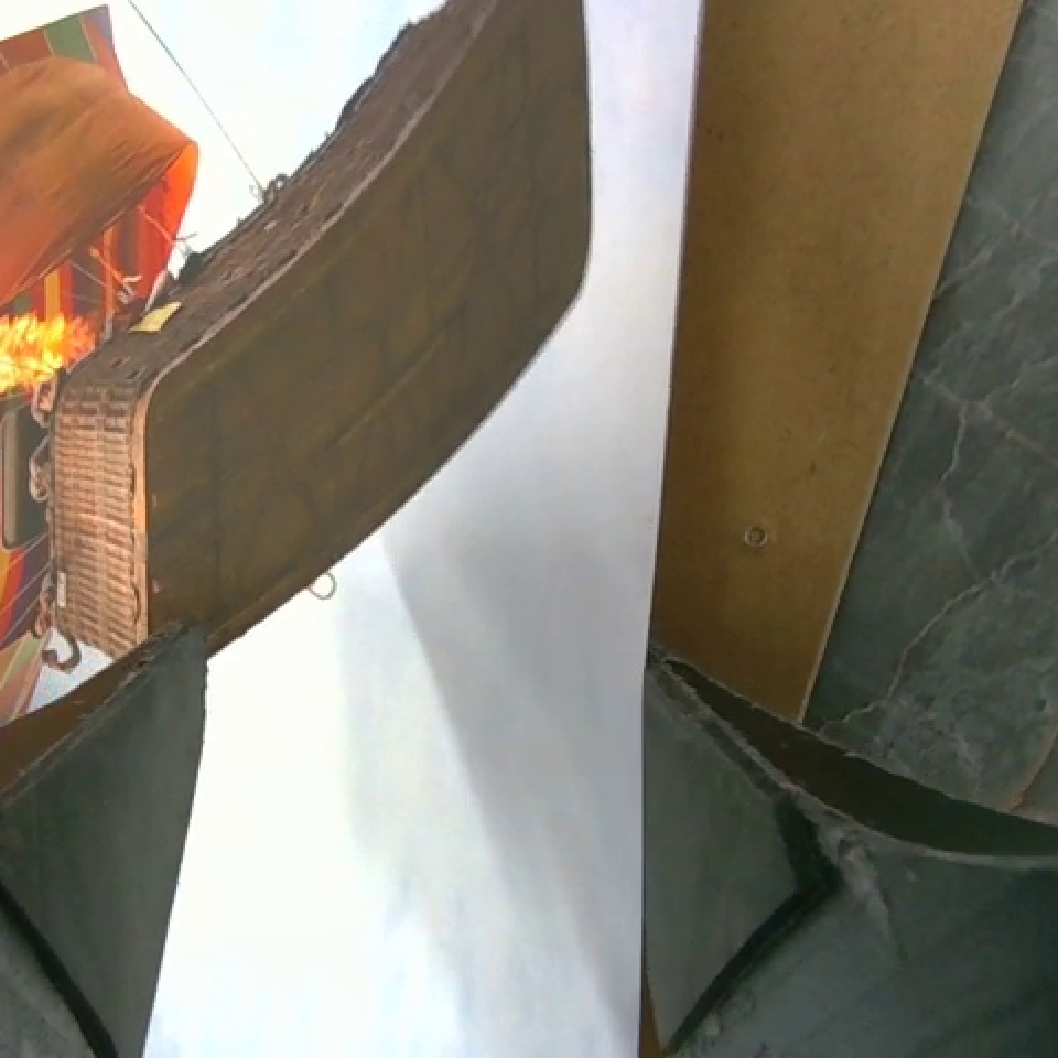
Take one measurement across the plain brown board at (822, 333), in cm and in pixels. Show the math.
Real size ~ 3.6 cm
Endpoints: (682, 291), (912, 361)
Apparent size = sqrt((912 - 682)**2 + (361 - 291)**2) = 240 px
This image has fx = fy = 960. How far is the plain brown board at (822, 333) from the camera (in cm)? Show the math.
Distance from the camera = focal length * real size / apparent size = 960 * 3.6 / 240 = 14.4 cm
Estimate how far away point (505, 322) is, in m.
0.160
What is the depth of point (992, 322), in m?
0.128
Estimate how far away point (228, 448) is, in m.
0.144
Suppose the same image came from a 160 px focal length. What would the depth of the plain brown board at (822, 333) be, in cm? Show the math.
Distance from the camera = focal length * real size / apparent size = 160 * 3.6 / 240 = 2.4 cm
